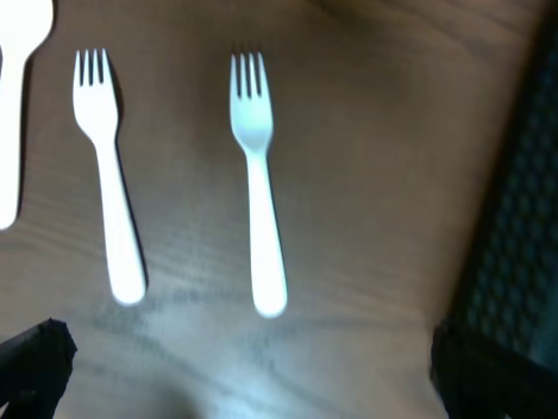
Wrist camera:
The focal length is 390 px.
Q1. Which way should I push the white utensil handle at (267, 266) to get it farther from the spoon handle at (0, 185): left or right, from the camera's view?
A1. right

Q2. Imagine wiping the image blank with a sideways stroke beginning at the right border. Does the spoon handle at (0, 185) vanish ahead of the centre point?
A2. no

